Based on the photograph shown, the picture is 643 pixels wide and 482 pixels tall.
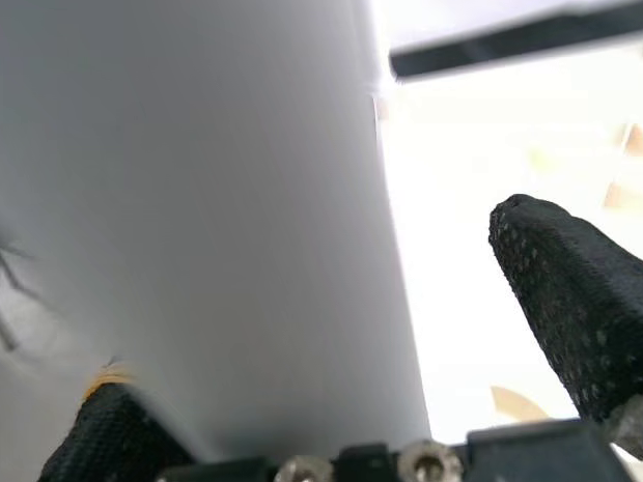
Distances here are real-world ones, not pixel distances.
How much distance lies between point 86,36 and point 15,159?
2.7 centimetres

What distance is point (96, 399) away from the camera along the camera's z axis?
67 mm

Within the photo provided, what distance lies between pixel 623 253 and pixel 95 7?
106mm

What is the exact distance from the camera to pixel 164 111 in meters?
0.08

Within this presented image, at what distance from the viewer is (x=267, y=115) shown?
8.9cm

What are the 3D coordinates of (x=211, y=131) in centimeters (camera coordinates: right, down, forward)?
(-2.1, -2.1, 7.9)

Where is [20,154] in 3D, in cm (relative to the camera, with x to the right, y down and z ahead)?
(-5.7, -1.6, 8.0)

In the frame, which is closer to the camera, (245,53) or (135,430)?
(135,430)

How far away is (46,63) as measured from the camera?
3.09 inches

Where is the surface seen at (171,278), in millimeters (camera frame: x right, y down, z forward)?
(-25, 6, 70)

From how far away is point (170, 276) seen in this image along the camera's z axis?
0.230ft

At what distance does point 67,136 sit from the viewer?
7.7 cm

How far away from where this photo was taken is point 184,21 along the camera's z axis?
0.09 meters

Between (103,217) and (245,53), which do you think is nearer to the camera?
(103,217)

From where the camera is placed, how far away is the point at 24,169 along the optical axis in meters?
0.08

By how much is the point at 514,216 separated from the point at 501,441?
0.04 meters

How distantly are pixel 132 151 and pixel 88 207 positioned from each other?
1.2 cm

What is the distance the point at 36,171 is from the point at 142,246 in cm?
2.7

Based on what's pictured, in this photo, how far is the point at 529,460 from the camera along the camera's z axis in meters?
0.05
